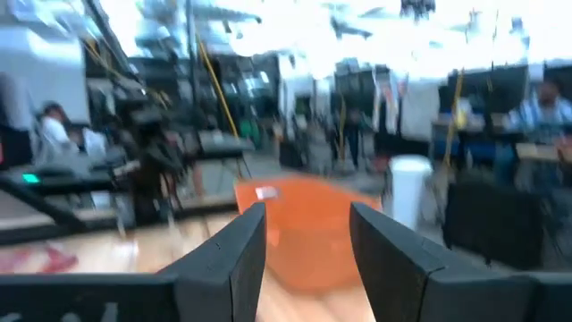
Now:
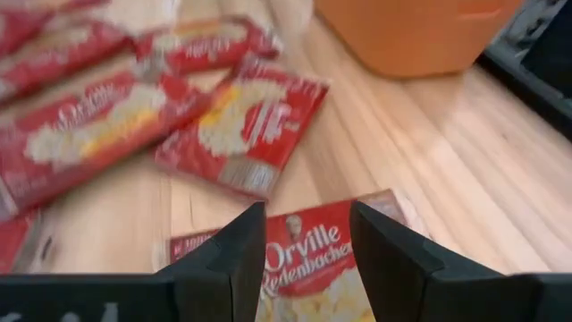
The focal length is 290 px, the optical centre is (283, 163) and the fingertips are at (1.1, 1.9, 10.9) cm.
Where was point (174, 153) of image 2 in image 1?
out of view
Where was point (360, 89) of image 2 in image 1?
[281, 305]
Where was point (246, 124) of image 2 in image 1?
out of view
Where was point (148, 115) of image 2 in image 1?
out of view
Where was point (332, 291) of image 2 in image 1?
out of view
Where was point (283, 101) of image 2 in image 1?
out of view
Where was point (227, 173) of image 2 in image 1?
out of view
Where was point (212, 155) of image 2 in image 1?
out of view
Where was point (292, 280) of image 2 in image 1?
out of view
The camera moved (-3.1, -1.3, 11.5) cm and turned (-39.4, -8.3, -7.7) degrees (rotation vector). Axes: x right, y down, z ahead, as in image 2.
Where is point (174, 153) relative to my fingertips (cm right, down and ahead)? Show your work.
In image 1: out of view, so can't triangulate
Depth ≈ 23.0 cm
Right of the camera = (x - centre x) * depth / focal length = (174 - 283) * 23.0 / 290 = -8.6 cm
Down from the camera = (y - centre y) * depth / focal length = (153 - 163) * 23.0 / 290 = -0.8 cm
Offset = (right, down, depth) - fingertips = (-8.6, -0.8, 23.0) - (1.1, 1.9, 10.9) = (-9.7, -2.7, 12.1) cm
Between the fingers? no
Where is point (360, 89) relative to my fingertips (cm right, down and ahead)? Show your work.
In image 1: (281, 305)
Lens distortion: small
Without the rotation = (281, 305) rotated by (39.4, 8.3, 7.7) degrees = (319, 96)
Disparity in x = 319 - 360 = -41 px
Pixels from centre = 319 - 283 = 36 px
Depth = (focal length * move right - pixels from centre * move ahead) / disparity = (290 * (-3.1) - 36 * 11.5) / (-41) = (-899 - 414) / (-41) = -1313 / (-41) = 32.0 cm
Right of the camera = (x - centre x) * depth / focal length = (360 - 283) * 32.0 / 290 = 8.5 cm
Down from the camera = (y - centre y) * depth / focal length = (89 - 163) * 32.0 / 290 = -8.2 cm
Offset = (right, down, depth) - fingertips = (8.5, -8.2, 32.0) - (1.1, 1.9, 10.9) = (7.4, -10.1, 21.1) cm
Between the fingers? no
